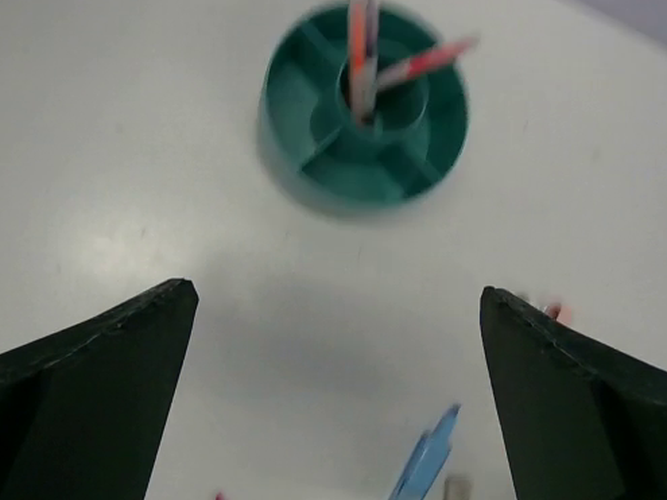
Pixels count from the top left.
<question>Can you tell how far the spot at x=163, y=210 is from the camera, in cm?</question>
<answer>Approx. 41.9 cm.</answer>
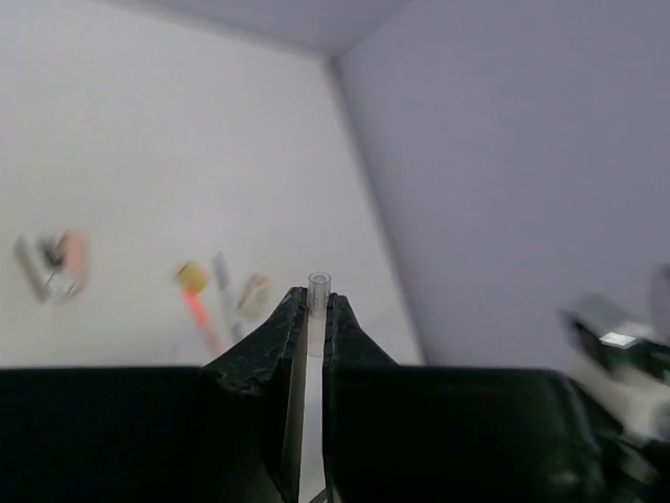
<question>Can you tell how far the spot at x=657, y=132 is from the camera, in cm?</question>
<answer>Approx. 54.9 cm.</answer>
